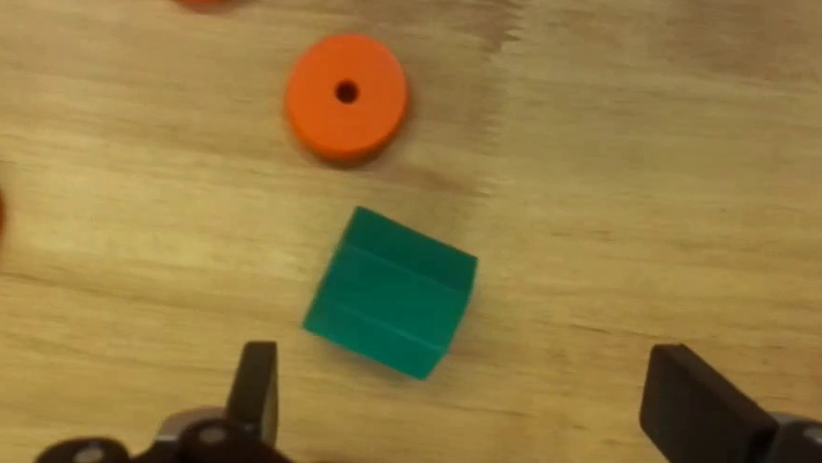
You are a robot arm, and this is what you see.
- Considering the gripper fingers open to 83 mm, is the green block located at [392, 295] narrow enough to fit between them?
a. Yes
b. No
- a
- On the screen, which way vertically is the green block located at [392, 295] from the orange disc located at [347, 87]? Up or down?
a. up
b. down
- b
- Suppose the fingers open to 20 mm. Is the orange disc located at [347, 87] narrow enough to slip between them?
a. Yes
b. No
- b
